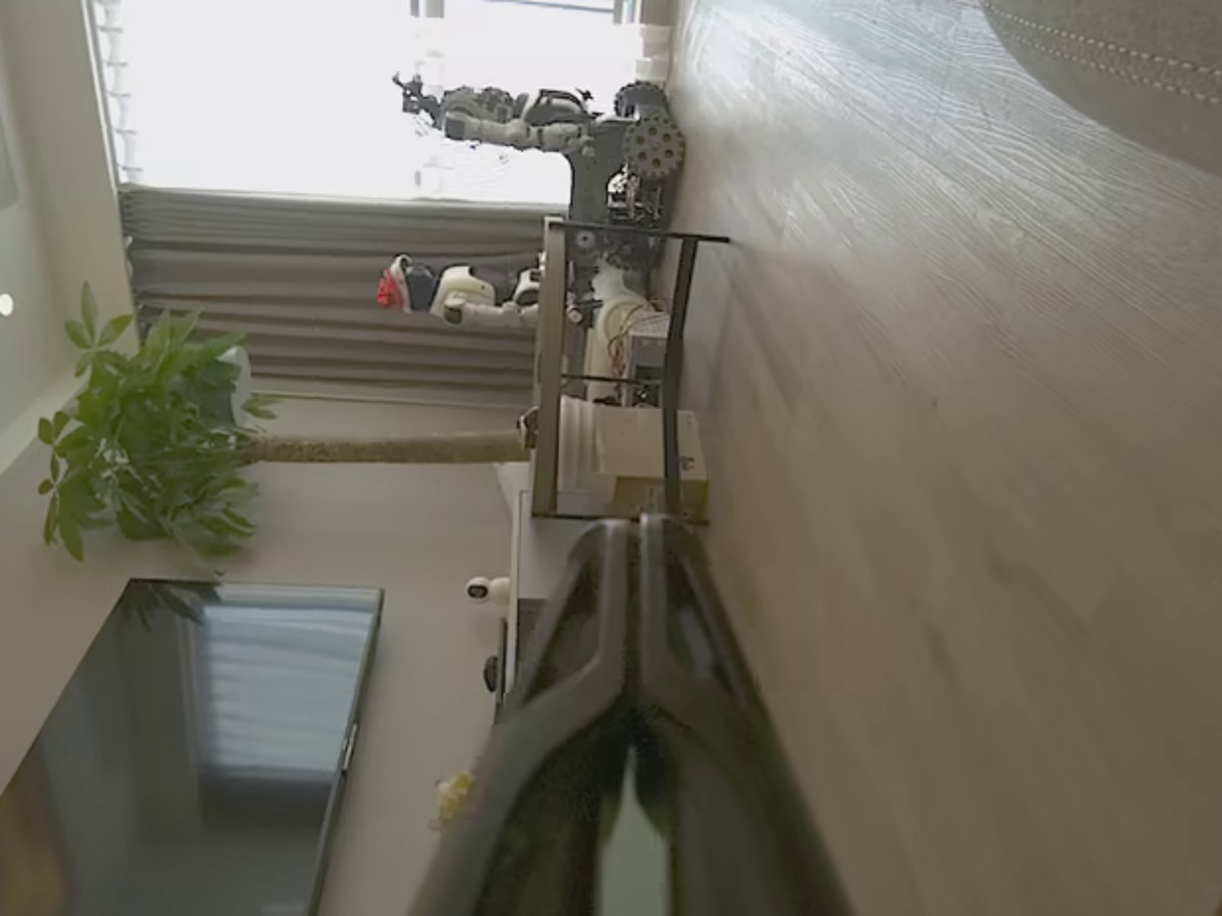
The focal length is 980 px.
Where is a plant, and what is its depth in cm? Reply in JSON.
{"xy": [147, 441], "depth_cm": 336.0}
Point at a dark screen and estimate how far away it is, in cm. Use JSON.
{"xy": [154, 788], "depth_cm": 238.6}
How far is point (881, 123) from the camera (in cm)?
146.3
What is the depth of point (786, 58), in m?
2.06
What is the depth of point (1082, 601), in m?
0.89
